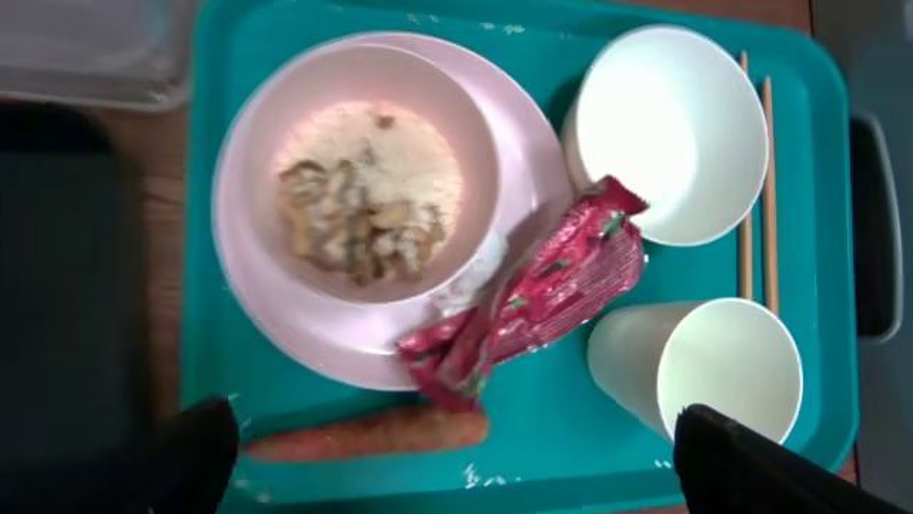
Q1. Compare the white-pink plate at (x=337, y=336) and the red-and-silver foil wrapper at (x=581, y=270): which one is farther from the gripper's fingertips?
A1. The white-pink plate.

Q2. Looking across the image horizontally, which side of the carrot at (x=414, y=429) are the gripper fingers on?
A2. Right.

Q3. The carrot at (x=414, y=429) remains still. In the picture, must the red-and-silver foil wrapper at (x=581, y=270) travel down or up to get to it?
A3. Down.

